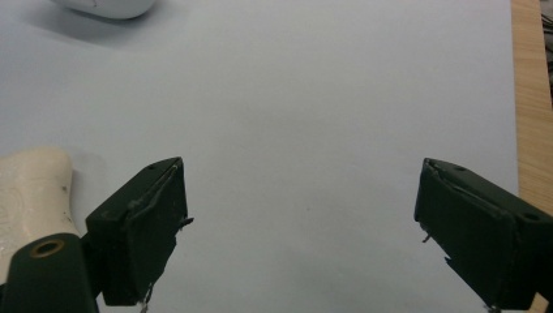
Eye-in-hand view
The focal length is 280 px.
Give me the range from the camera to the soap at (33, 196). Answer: 143 millimeters.
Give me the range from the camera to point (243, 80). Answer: 232 millimeters.
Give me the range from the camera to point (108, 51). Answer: 255 millimeters.
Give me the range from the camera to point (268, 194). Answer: 173 millimeters.
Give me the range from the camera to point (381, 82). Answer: 228 millimeters.
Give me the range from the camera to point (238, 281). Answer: 146 millimeters.
